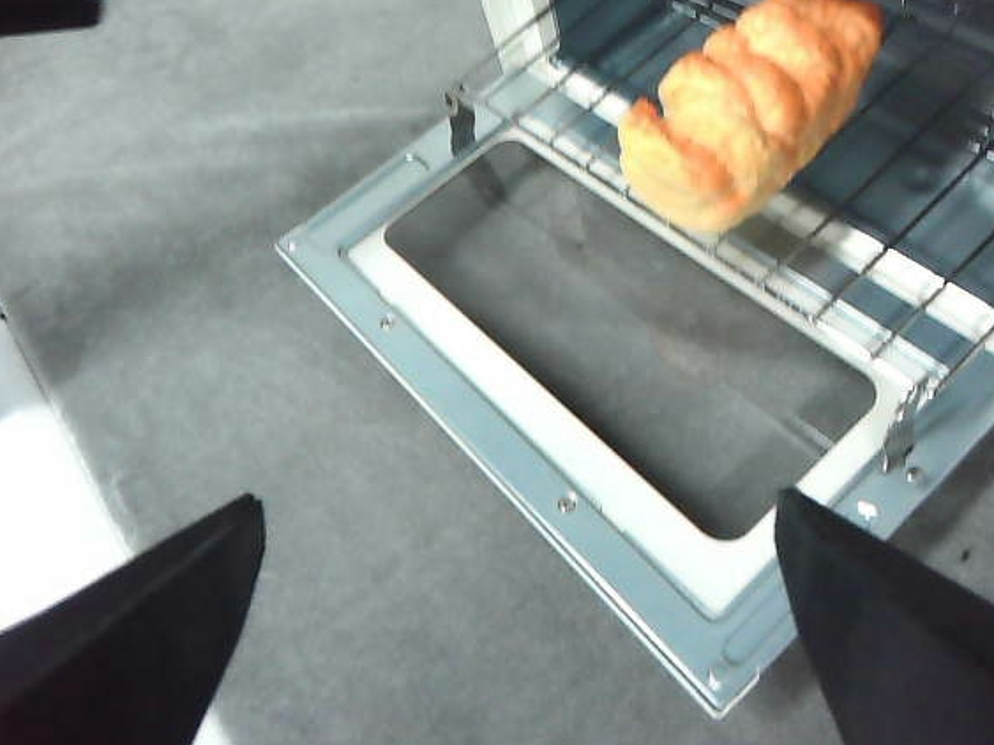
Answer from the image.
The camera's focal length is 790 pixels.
Operator: What is the projected distance from the fingertips to the oven at [640, 373] along the approach direction?
Robot: 8.8in
Operator: Going 5in along the direction the fingers point: short of the bread at [754, 103] still?
Robot: yes
Operator: Estimate the left/right move needed to align the gripper with the bread at [754, 103].
Robot: 3.2in right
Operator: What is the vertical displacement of the bread at [754, 103] from the gripper axis in the gripper's own frame?
Robot: 1.7in up
Operator: Horizontal alignment with the oven at [640, 373] requires moving which way, left or right?
Robot: right
